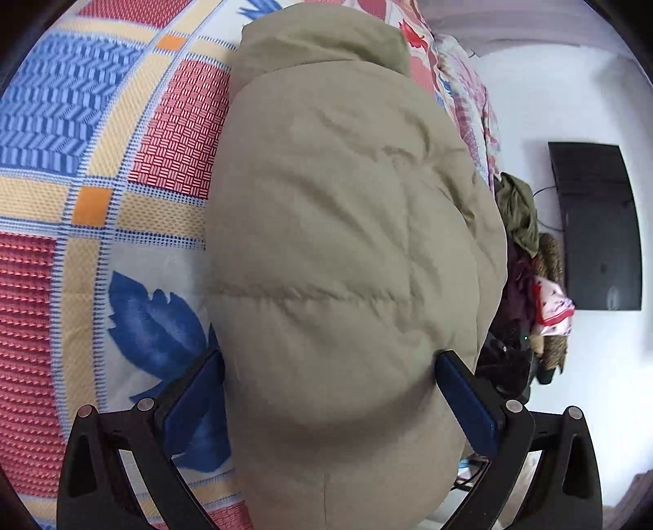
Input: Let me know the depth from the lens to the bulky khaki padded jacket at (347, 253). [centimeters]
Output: 8.6 cm
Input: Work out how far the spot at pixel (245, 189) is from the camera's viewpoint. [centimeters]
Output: 8.9 cm
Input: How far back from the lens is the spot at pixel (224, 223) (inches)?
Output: 3.7 in
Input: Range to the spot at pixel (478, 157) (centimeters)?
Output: 58.2 cm
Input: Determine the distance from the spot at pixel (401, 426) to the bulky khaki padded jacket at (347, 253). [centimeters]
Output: 8.1 cm
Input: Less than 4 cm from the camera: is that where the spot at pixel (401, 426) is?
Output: No
